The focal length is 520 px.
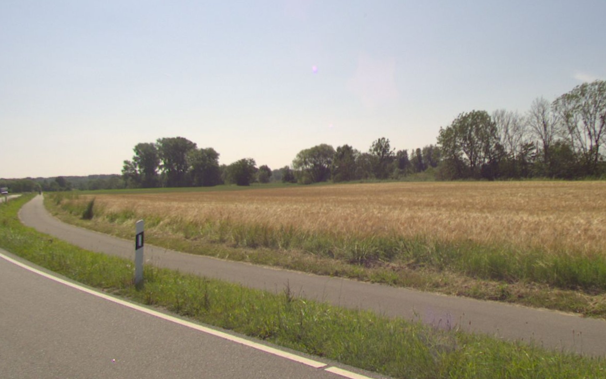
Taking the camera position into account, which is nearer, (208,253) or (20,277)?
(20,277)

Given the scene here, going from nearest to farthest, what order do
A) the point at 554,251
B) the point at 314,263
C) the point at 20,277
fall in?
the point at 554,251 → the point at 20,277 → the point at 314,263

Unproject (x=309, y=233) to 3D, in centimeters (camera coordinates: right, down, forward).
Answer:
(19, 112, 1366)

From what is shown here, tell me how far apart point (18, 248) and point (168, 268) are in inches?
219

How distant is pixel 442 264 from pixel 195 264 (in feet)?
19.4

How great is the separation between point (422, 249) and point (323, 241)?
2.70 metres

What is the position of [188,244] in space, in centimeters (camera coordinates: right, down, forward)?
(-330, 156, 1564)

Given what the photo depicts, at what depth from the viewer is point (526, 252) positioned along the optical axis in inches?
350

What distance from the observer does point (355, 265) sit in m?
10.8

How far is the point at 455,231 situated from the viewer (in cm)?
1215

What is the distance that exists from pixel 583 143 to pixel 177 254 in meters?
77.4

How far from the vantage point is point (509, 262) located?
8.81m

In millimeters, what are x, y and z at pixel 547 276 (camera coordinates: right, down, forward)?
(4023, 1392, 8350)

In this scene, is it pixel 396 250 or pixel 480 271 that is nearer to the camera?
pixel 480 271

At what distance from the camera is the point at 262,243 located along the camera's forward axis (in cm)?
1390

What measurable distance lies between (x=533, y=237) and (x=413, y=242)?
96.2 inches

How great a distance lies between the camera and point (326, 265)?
36.1 ft

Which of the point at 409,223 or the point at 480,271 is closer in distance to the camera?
the point at 480,271

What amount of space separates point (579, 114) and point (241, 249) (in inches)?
2994

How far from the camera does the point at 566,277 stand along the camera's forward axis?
7.99 meters

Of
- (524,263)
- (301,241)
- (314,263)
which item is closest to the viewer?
(524,263)

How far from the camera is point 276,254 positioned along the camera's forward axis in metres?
12.5

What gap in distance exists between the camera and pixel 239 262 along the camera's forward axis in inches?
505
